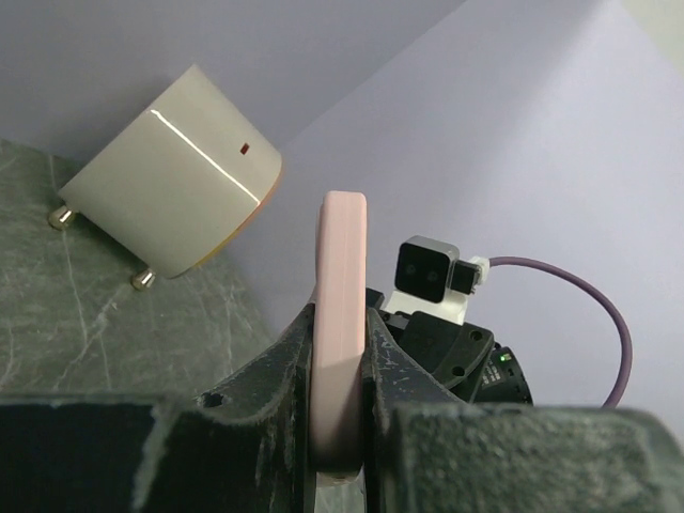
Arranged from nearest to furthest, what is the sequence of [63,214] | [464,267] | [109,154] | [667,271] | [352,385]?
[352,385], [464,267], [109,154], [63,214], [667,271]

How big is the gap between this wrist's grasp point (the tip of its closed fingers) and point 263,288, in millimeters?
835

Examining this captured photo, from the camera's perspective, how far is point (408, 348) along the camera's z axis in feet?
1.00

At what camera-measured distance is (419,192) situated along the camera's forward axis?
878mm

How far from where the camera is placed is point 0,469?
3.3 centimetres

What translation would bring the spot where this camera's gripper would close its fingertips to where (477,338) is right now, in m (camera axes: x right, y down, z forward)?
(0.089, 0.036, 0.154)

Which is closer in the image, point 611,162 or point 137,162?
point 137,162

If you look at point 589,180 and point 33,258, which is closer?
point 33,258

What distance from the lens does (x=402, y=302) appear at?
1.171 feet

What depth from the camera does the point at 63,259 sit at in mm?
563

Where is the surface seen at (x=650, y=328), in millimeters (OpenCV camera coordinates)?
(521, 122, 747)

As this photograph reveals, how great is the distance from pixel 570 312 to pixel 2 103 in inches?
34.49

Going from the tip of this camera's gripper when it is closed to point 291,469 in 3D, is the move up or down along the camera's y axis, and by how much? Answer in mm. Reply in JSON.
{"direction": "down", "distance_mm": 18}

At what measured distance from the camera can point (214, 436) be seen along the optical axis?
0.04 meters

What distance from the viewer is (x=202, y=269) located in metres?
0.82

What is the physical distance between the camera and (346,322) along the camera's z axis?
10.8 centimetres

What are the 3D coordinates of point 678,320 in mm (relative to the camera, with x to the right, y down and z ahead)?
(561, 106, 735)

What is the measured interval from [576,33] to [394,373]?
3.092 feet

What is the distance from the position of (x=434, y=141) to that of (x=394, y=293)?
0.59 m

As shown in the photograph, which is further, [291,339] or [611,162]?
[611,162]

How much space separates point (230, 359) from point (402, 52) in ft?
2.19

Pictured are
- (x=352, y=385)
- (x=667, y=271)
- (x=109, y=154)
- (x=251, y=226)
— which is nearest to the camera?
(x=352, y=385)

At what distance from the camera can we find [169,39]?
0.62 m

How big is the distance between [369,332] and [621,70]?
0.90 metres

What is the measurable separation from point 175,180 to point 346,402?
0.50m

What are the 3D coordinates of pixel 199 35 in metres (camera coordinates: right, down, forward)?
(-0.193, -0.301, 0.637)

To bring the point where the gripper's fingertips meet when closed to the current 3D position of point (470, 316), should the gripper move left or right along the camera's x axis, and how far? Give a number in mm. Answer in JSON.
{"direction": "right", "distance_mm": 234}
